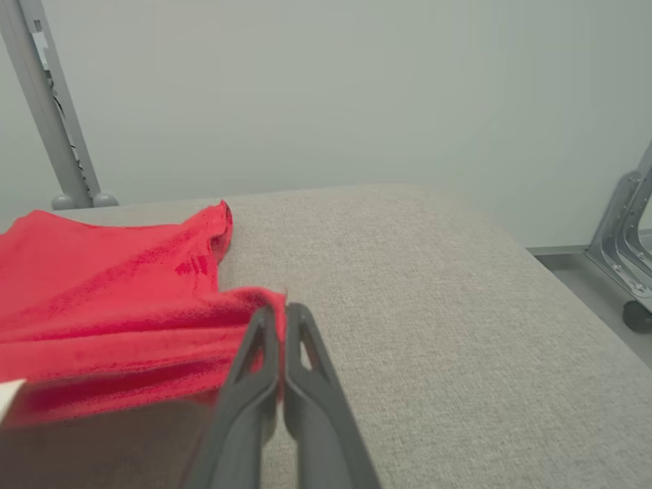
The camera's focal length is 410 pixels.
The camera is separated from the hem at column 118, row 388 by 11.3 centimeters.
Of pixel column 247, row 252 and pixel column 568, row 388, the one farther from the camera is pixel column 247, row 252.
Pixel column 98, row 43 lies at a distance from the hem at column 118, row 388 of about 61.5 centimeters.
Measured in 3D, the distance from pixel column 345, row 303 to pixel column 172, row 122 is 49.9 centimeters.
